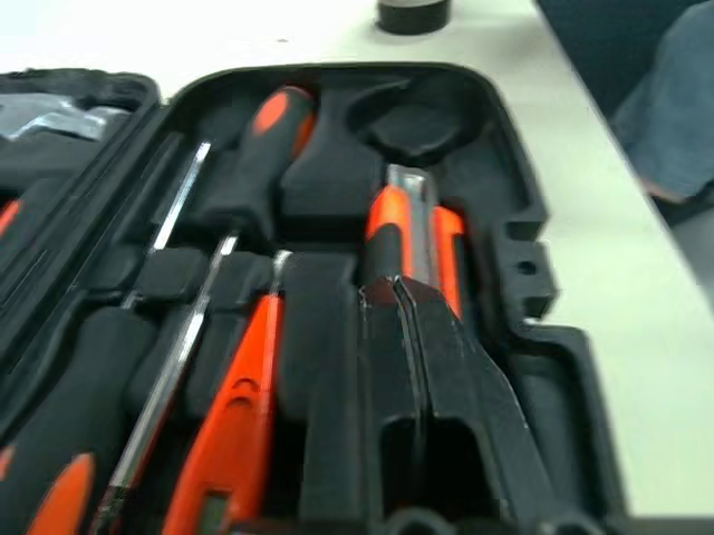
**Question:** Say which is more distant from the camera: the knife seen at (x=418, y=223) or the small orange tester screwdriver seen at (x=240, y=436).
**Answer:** The knife

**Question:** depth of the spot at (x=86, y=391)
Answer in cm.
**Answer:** Approximately 10.2cm

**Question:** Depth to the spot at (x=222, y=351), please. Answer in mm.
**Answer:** Approximately 108mm

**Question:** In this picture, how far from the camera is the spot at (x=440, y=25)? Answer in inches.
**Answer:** Approximately 10.9in

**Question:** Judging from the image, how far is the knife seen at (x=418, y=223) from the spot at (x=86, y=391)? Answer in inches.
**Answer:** Approximately 3.7in

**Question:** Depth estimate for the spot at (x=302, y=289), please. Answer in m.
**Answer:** Approximately 0.118m

